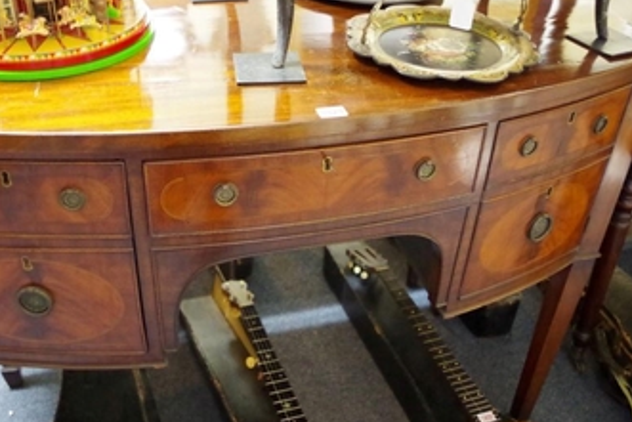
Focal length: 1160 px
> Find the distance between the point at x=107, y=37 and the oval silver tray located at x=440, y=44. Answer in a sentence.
They're about 0.55 meters apart.
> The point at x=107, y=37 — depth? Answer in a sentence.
The depth is 1.81 meters.
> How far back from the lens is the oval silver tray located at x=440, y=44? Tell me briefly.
Roughly 1.95 meters.
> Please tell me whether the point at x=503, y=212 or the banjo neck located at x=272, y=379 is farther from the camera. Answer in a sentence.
The banjo neck located at x=272, y=379 is farther.
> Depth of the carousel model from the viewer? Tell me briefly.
Depth: 1.78 meters.
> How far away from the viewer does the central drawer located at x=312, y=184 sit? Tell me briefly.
Roughly 1.79 meters.
